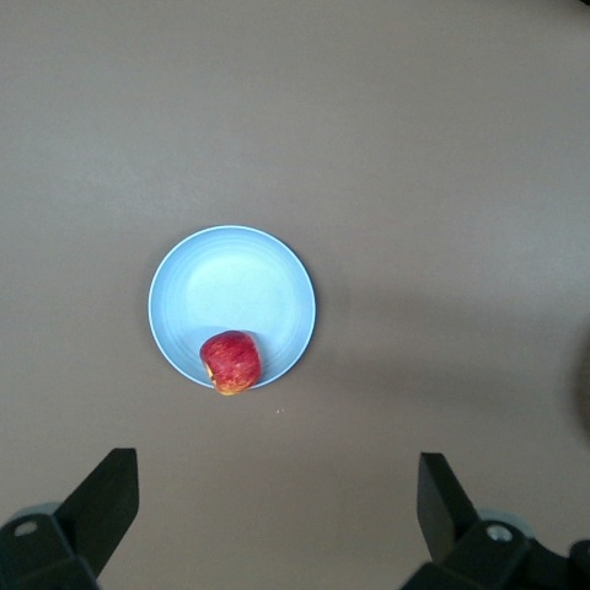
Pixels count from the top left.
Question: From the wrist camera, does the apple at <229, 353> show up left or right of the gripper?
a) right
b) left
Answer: b) left

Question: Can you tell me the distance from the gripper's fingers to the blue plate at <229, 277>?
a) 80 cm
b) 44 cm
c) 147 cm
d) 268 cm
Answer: b) 44 cm

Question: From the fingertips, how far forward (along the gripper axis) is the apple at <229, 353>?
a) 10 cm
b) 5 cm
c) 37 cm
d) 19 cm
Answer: c) 37 cm

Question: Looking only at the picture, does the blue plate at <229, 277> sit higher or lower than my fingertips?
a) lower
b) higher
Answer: b) higher

